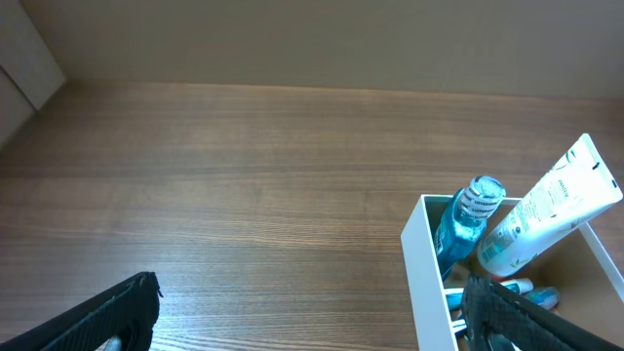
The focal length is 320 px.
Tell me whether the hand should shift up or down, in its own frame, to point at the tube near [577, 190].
down
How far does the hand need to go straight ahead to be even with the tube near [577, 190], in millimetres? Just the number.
175
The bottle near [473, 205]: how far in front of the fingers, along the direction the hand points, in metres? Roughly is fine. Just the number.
0.18
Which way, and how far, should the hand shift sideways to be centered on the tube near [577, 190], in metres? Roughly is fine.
right by 0.24
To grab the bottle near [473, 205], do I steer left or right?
right
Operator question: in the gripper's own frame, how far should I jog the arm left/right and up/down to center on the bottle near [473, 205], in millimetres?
right by 151, down by 82
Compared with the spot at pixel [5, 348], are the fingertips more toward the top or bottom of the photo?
top
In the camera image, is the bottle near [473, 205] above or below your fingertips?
above
